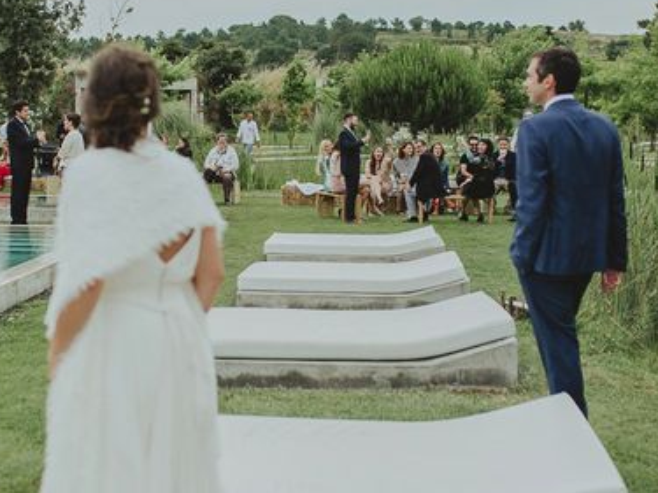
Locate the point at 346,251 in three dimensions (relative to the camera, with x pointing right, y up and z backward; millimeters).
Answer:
(175, -51, -10603)

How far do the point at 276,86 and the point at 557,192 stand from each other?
47.2m

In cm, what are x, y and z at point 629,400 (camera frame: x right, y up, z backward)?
(178, -92, -637)

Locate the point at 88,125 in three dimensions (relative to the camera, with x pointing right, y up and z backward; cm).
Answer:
(-61, 31, -258)

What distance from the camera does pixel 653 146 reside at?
367 inches

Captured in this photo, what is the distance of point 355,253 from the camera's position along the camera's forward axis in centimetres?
1057

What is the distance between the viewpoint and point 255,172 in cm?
2473

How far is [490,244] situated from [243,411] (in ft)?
29.6

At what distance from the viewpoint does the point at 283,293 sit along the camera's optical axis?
27.4ft

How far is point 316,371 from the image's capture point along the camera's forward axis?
636 cm

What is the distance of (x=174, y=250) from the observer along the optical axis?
266 cm

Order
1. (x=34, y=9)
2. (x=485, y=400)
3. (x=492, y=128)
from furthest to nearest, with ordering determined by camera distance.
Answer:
(x=492, y=128)
(x=34, y=9)
(x=485, y=400)

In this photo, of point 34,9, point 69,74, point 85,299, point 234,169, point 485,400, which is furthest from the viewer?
point 69,74

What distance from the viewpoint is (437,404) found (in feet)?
19.4

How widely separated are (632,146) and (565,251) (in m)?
5.11

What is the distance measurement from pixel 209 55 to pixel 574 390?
45.9m

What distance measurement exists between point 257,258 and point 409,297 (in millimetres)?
4087

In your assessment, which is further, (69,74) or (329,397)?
(69,74)

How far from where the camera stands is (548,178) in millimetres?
4867

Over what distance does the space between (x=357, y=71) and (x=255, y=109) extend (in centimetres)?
971

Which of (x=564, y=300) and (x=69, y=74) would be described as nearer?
(x=564, y=300)

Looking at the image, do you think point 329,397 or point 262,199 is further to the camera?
point 262,199

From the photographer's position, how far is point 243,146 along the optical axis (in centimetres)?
2652
